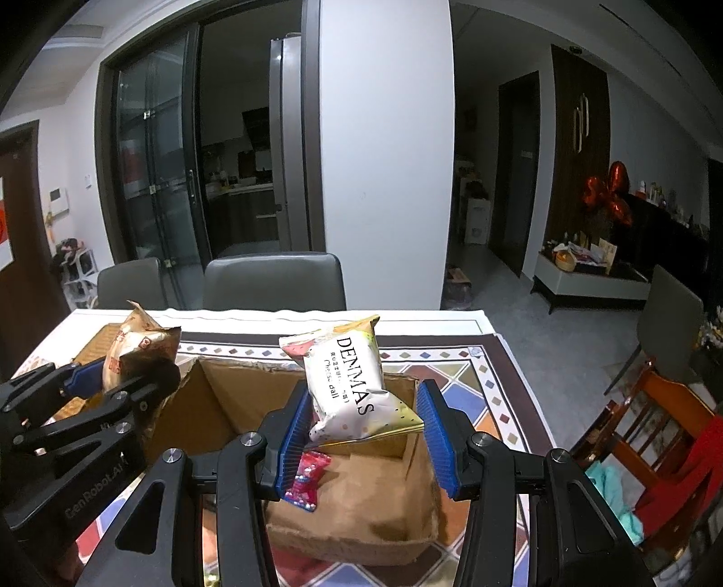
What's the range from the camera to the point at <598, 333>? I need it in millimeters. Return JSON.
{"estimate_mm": 1669}
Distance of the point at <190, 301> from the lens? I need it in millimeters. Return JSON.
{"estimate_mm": 1669}
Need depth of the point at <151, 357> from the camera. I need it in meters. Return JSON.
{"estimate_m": 0.110}
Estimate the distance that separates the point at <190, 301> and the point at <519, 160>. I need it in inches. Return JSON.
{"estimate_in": 128.4}
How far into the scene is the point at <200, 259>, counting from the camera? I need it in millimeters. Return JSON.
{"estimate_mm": 1447}
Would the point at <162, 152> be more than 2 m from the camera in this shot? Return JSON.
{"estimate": false}
